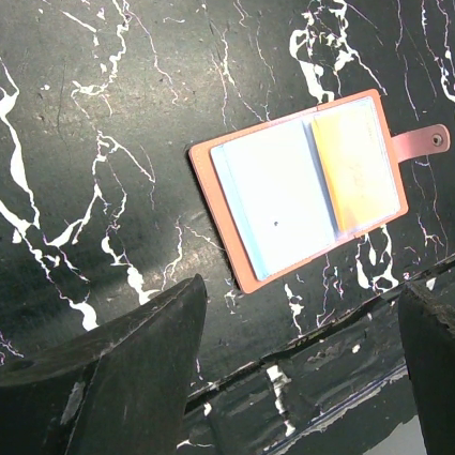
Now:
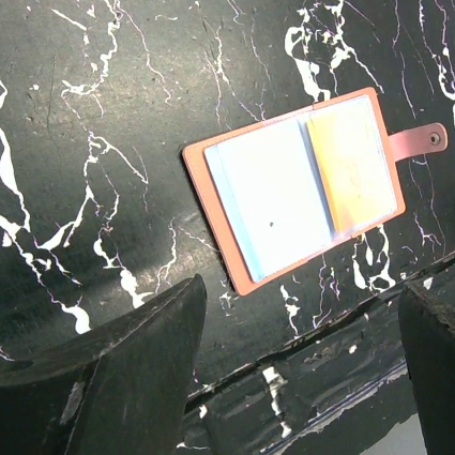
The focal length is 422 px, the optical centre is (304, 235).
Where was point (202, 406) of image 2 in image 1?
[207, 403]
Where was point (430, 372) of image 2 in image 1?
on the gripper
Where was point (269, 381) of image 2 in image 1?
[273, 380]
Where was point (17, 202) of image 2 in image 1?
[27, 200]
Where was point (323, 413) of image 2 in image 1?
[327, 412]
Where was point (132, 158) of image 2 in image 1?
[139, 158]
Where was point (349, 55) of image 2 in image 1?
[353, 57]
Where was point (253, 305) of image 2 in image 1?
[257, 304]
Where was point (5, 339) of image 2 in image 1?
[14, 335]
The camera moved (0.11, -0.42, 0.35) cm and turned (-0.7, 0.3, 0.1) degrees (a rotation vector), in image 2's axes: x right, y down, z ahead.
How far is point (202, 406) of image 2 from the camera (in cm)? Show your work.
In image 1: (207, 403)
Lens distortion: small
Without the rotation = (207, 403) rotated by (0.7, -0.3, -0.1) degrees = (205, 397)
Parallax in y = 397 - 406 = -9 px, too small to triangulate
Estimated depth ≈ 29.0 cm
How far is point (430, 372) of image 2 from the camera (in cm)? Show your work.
In image 1: it moves with the camera, so can't triangulate
Estimated depth ≈ 11.1 cm
